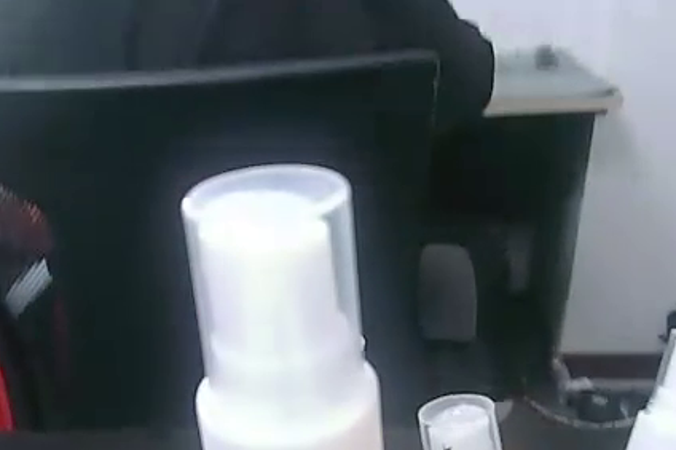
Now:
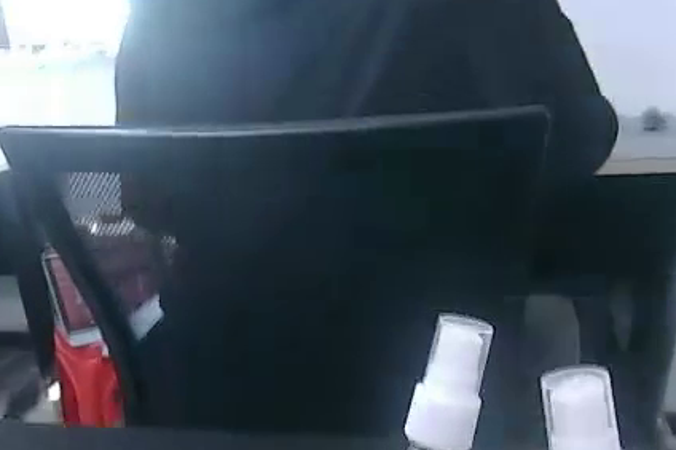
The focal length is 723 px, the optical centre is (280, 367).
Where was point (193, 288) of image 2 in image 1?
[65, 261]
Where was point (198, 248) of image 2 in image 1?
[65, 218]
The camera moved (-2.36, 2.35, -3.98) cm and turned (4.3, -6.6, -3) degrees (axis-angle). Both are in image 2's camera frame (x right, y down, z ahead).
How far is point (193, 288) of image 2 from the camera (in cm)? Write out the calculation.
Match in image 1: (65, 261)
Lens distortion: small
Corrected for the turn = (65, 261) rotated by (-4.3, 6.6, 3) degrees = (159, 309)
Shift in x = 159 − 193 = -34 px
Pixels from centre = 159 − 280 = -121 px
Depth = (focal length × move right − pixels from centre × move ahead) ÷ shift = (723 × (-2.36) − (-121) × (-3.98)) ÷ (-34) = (-1706.28 − 481.58) ÷ (-34) = -2187.86 ÷ (-34) = 64.3 cm
